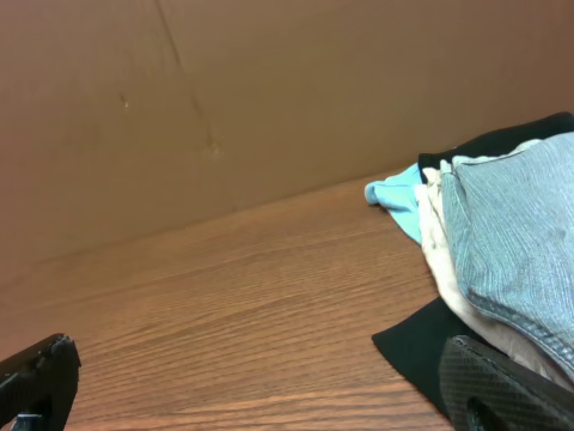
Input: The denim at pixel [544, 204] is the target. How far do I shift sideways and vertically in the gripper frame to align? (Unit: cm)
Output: right 22.9 cm / down 5.0 cm
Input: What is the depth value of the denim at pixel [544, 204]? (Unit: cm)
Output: about 31.0 cm
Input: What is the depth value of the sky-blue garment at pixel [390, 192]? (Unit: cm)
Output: about 49.7 cm
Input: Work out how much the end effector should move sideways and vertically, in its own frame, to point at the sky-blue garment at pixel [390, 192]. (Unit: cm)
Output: right 16.7 cm / down 11.0 cm
